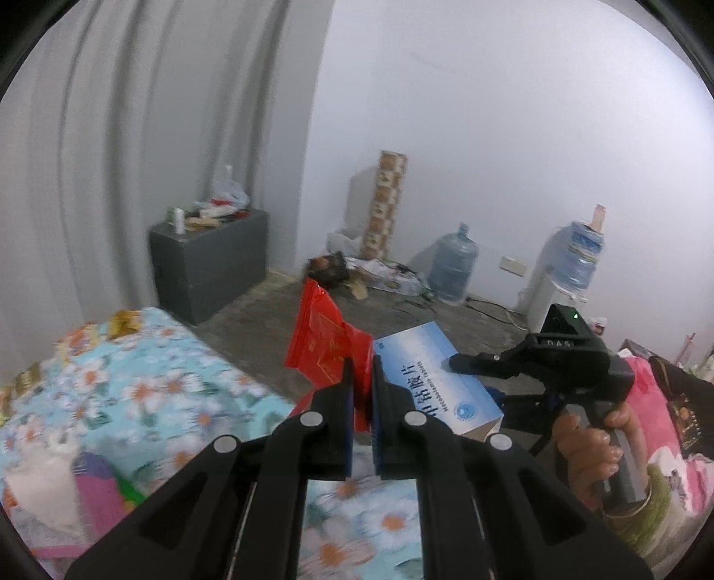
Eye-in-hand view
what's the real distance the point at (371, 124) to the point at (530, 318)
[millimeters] 1638 millimeters or so.
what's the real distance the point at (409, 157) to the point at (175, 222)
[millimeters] 1367 millimeters or so.
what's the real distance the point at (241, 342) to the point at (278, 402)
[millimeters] 840 millimeters or so.
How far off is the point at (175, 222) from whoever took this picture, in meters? Somewhere near 0.932 meters.
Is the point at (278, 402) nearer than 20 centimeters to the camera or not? No.
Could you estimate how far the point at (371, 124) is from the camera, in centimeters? Roughly 153.2 centimeters from the viewpoint.
